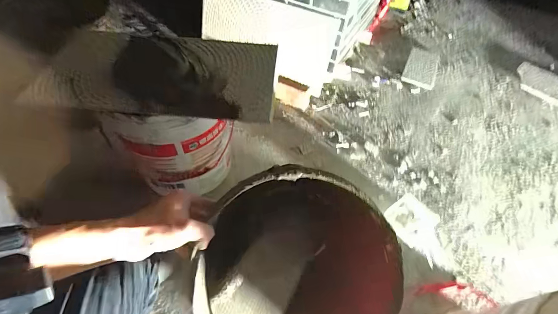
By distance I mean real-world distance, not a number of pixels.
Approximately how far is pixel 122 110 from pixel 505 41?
6.102 feet

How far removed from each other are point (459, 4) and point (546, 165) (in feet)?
4.244

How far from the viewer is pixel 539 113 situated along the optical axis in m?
1.202

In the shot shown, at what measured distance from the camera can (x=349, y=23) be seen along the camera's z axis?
1074 millimetres

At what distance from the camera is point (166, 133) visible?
654 mm

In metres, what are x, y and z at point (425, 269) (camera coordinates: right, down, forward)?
(0.388, 0.298, 0.776)

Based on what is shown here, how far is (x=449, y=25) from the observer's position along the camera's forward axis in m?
1.645

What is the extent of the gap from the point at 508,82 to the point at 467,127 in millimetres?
423

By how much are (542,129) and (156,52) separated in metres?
1.398

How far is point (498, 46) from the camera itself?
1.517m

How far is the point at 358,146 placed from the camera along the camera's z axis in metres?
1.046

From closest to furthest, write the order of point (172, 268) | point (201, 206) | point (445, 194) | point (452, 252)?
1. point (201, 206)
2. point (172, 268)
3. point (452, 252)
4. point (445, 194)

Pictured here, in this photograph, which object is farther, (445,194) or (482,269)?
(445,194)

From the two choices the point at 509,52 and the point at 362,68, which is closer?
the point at 362,68

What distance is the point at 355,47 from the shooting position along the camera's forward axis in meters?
1.361

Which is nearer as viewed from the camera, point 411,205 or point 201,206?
point 201,206

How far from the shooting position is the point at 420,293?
73.1 centimetres

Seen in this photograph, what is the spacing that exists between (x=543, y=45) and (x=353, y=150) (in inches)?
52.24

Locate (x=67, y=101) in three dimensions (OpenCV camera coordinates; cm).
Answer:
(-45.3, -11.9, 62.8)

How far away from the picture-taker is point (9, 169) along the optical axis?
1.884 ft

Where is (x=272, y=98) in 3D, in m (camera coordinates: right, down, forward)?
(-0.015, -0.126, 0.634)

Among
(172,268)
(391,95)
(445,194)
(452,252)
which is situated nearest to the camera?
(172,268)

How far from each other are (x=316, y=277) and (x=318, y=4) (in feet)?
3.093
